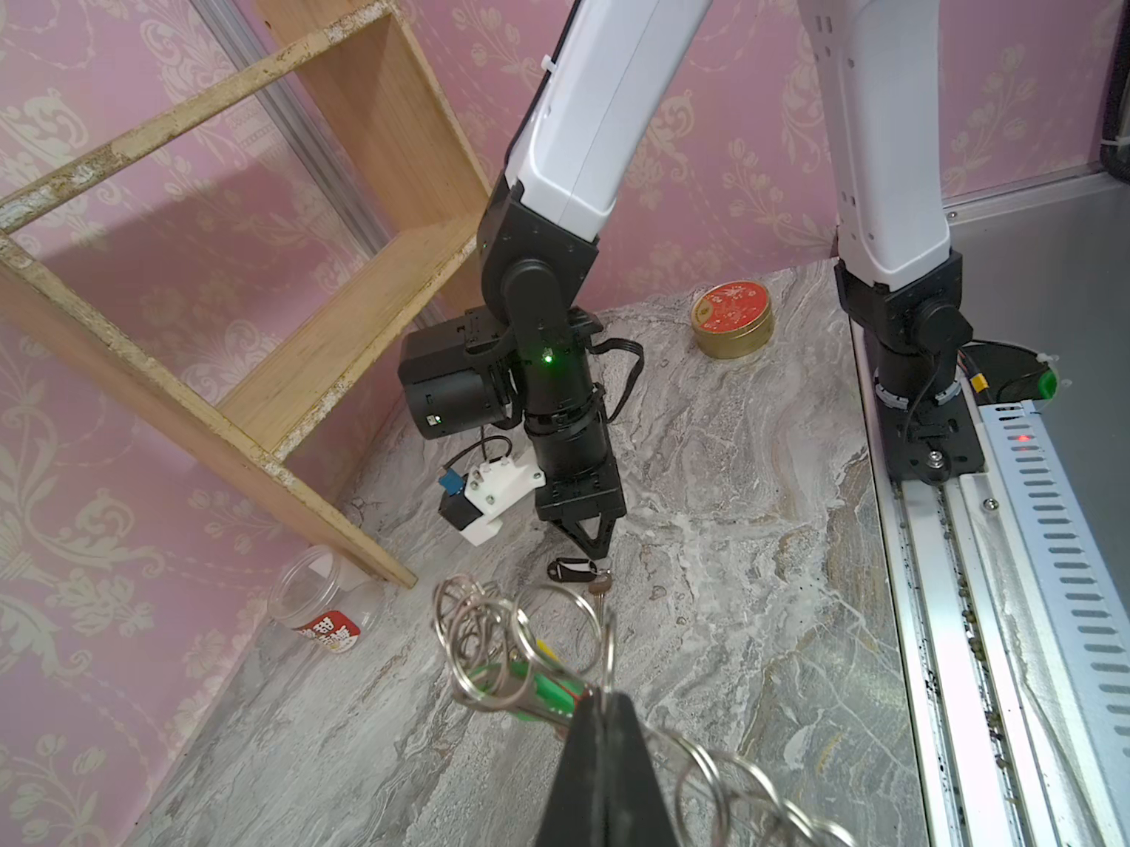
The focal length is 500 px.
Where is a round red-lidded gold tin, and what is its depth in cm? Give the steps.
Pixel: (733, 318)
Edge pixels: (693, 328), (772, 311)
Span in the image = sqrt((772 - 693)^2 + (328 - 311)^2) = 81 px
Actual span ≈ 9.4 cm
Depth = focal length * actual span / span in the image = 500 * 9.4 / 81 = 58.0 cm
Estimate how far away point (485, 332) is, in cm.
33.4
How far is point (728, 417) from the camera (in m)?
0.56
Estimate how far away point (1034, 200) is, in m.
0.59
